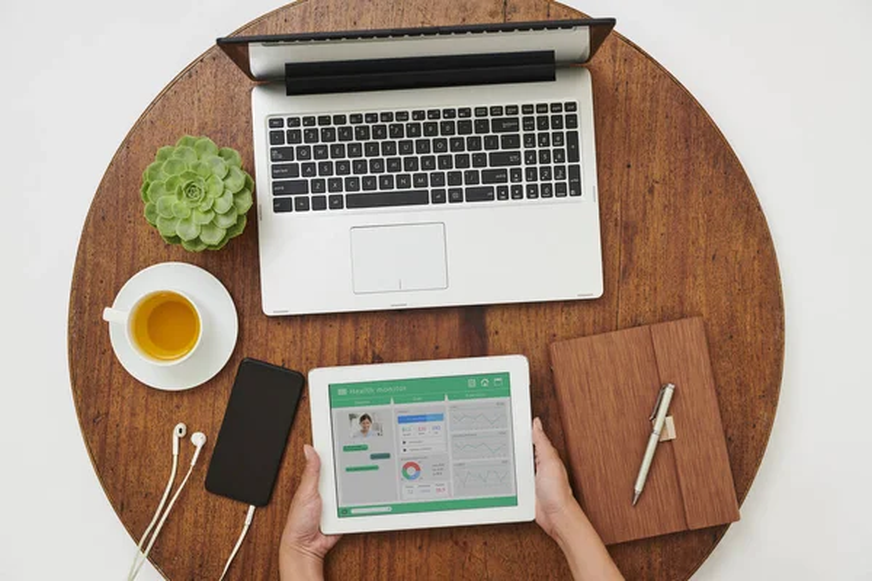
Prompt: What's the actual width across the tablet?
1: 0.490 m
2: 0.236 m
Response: 2

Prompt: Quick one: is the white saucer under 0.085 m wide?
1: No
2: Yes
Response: 1

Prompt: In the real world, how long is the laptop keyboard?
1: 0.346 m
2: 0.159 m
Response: 1

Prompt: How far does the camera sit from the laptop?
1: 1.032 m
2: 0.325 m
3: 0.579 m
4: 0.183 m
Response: 1

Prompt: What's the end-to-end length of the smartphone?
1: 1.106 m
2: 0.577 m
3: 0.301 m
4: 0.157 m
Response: 4

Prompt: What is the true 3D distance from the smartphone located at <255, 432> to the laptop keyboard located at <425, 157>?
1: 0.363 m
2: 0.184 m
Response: 1

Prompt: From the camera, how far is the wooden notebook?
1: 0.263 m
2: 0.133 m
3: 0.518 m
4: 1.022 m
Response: 4

